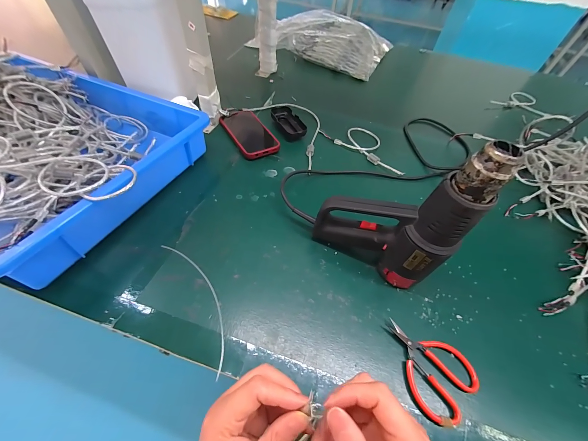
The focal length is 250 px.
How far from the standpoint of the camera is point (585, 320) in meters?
0.364

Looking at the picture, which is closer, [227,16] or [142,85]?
[142,85]

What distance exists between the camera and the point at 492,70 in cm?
118.9

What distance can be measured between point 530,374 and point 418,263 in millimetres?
204

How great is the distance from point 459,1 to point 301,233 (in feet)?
6.060

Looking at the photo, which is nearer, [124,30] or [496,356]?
[496,356]

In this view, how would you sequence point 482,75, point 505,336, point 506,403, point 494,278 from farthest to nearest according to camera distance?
1. point 482,75
2. point 494,278
3. point 505,336
4. point 506,403

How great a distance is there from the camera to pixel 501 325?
0.354 m

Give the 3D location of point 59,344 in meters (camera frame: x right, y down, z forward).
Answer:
(-1.311, 0.695, 1.387)

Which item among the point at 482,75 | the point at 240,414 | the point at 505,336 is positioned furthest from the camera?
the point at 482,75

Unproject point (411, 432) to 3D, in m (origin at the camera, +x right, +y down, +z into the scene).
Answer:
(0.076, 0.137, 0.160)

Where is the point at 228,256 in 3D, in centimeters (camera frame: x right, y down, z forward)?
(-10.1, 5.6, 38.2)

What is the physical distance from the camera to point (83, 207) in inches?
12.02

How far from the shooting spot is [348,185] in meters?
0.504

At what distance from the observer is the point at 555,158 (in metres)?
0.548

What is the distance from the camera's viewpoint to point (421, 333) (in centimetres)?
33.7

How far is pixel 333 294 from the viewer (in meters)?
0.361

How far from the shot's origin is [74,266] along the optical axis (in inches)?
13.28

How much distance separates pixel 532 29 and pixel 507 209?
145.3 centimetres

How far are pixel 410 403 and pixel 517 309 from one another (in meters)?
0.227

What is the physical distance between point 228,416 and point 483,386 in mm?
311

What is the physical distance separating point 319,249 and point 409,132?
41.7cm

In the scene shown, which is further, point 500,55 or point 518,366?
point 500,55
